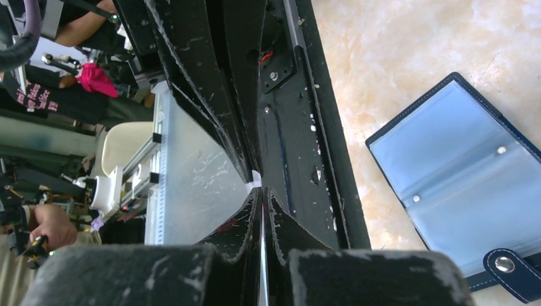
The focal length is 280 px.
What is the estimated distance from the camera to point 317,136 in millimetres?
354

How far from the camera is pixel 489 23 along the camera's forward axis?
0.233 m

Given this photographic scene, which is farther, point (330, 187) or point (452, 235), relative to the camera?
point (330, 187)

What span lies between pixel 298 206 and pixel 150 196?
1.660 ft

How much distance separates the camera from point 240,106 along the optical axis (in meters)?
0.150

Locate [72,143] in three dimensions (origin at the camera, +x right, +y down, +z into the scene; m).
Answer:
(-3.322, -0.188, 4.570)

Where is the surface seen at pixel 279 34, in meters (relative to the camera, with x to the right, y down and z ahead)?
(0.014, -0.193, 0.440)

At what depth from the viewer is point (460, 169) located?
22.1 cm

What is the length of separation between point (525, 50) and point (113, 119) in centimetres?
293.4

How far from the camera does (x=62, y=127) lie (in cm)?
454.9

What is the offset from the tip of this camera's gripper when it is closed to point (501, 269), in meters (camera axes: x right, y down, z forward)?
(0.155, 0.054, 0.029)

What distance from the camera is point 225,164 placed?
1.626 ft

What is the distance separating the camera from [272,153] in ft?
1.327

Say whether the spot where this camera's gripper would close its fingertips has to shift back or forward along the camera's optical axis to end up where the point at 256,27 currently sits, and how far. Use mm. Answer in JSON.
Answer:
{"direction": "back", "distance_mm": 20}

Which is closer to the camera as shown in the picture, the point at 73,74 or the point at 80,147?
the point at 73,74

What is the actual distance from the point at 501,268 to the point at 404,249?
0.077m

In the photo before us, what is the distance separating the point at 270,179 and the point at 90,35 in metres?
1.329

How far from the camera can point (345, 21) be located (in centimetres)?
35.9

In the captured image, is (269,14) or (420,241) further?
(269,14)

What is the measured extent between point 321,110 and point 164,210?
0.468 meters

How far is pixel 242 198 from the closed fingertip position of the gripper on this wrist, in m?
0.297

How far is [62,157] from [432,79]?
553.4 cm

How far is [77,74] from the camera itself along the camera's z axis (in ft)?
7.969

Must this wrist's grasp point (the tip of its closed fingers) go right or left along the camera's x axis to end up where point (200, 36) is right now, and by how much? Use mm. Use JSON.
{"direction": "left", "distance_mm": 26}

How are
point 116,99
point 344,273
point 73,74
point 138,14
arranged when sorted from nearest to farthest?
1. point 344,273
2. point 138,14
3. point 73,74
4. point 116,99

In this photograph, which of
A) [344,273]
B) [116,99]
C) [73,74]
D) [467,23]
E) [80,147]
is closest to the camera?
[344,273]

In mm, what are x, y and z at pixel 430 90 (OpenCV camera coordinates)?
(148, -60, 255)
